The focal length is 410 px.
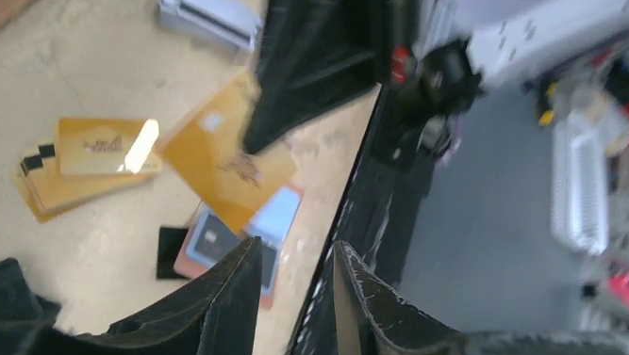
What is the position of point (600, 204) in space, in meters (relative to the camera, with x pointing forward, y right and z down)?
(0.714, 0.512, 0.049)

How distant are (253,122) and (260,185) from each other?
0.038m

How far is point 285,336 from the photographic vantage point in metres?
0.433

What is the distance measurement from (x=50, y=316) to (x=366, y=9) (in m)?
0.343

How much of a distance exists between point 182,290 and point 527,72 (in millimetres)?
491

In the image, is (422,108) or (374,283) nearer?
(374,283)

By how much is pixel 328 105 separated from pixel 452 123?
1.560 ft

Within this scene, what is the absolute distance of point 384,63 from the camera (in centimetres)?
20.9

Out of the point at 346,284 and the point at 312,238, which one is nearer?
the point at 346,284

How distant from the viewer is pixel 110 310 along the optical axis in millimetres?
366

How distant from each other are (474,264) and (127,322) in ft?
1.887

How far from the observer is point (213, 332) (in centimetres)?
7.7

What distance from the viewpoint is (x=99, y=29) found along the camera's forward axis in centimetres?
43.6

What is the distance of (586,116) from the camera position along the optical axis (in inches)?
30.96

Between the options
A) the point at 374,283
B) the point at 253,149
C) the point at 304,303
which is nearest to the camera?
the point at 374,283

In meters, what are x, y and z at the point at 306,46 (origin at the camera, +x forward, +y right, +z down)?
(0.187, -0.004, -0.060)

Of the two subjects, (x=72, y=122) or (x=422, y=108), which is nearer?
(x=72, y=122)

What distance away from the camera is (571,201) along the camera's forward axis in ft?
2.377

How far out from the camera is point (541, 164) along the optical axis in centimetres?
72.2

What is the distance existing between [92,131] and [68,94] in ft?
0.162

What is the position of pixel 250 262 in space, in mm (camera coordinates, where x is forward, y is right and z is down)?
(118, -19, 25)

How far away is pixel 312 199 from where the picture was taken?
495mm

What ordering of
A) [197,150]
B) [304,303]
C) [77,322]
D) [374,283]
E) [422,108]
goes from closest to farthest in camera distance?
1. [374,283]
2. [197,150]
3. [77,322]
4. [304,303]
5. [422,108]
